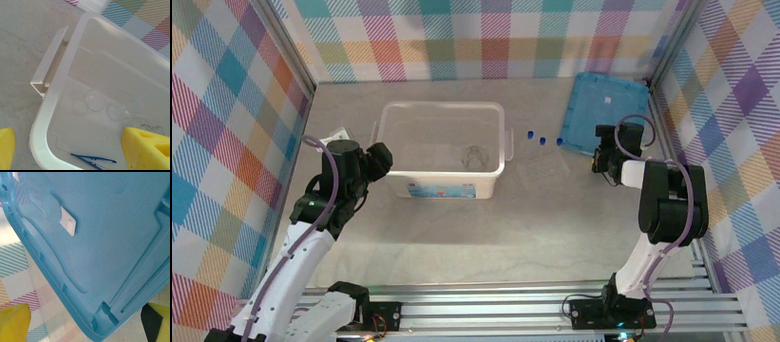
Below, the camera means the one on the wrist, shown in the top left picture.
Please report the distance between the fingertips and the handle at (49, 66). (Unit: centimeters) 9.6
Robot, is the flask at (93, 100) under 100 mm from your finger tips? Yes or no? no
